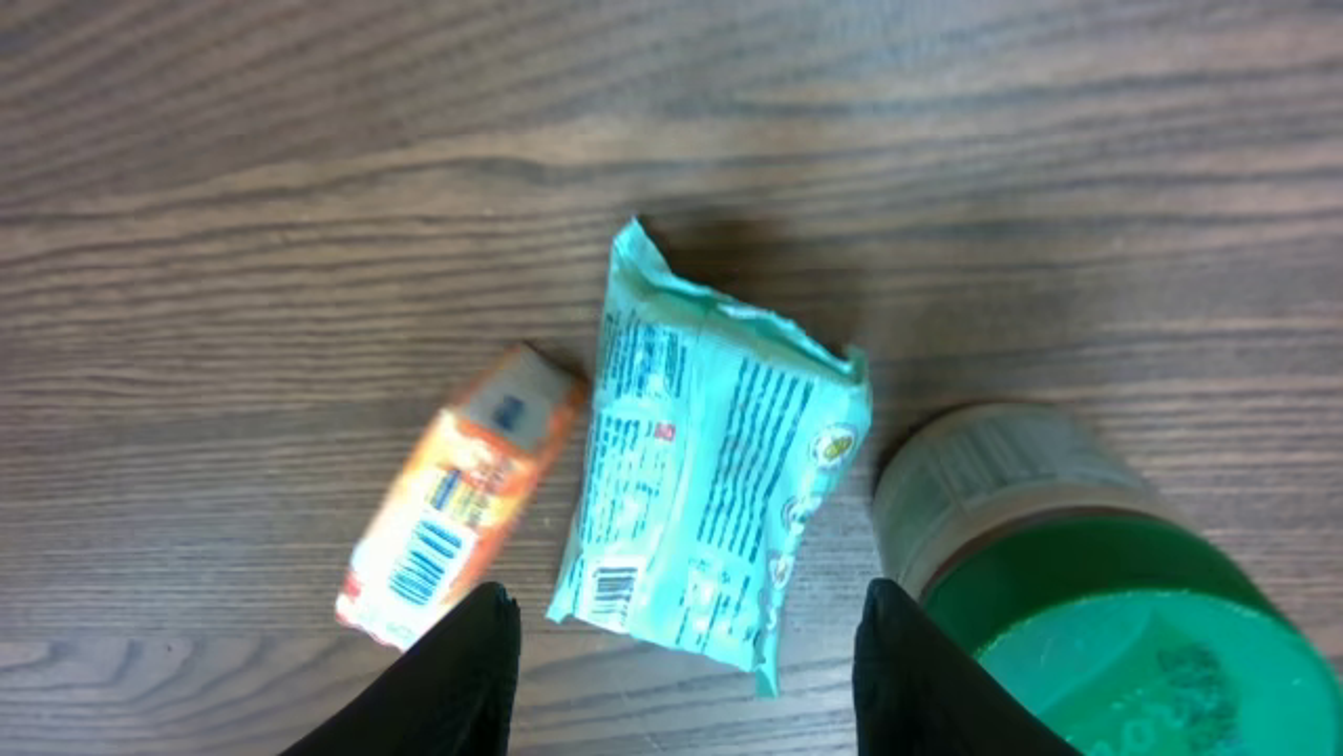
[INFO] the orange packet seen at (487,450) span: 84 millimetres
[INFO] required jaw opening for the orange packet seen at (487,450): 29 millimetres
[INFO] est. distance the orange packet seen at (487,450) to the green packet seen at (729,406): 57 millimetres
